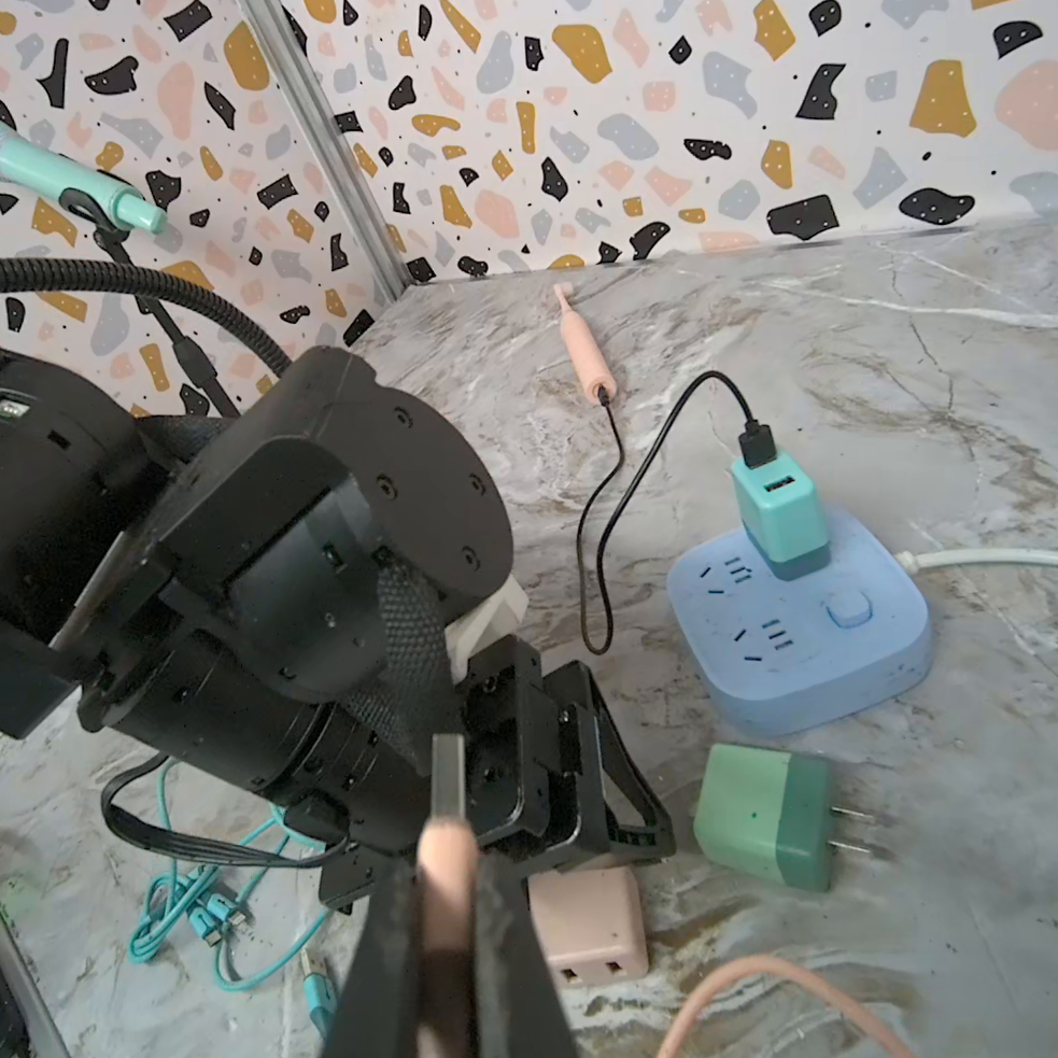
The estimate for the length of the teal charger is 2.0 inches.
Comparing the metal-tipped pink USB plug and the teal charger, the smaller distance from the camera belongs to the metal-tipped pink USB plug.
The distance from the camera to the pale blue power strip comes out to 12.6 inches.
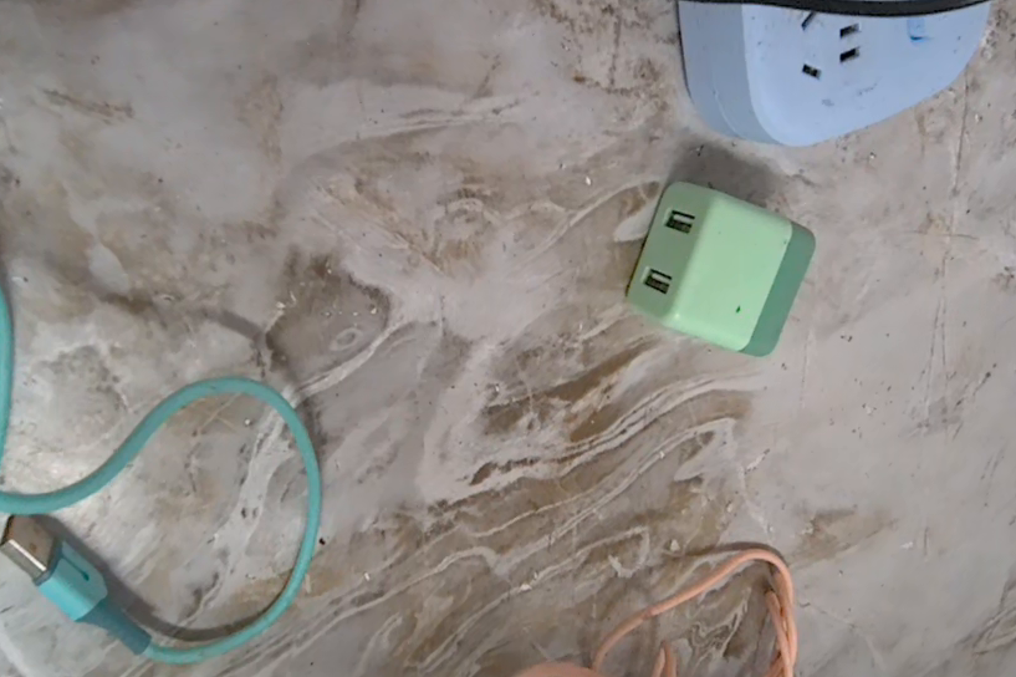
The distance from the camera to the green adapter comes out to 9.8 inches.
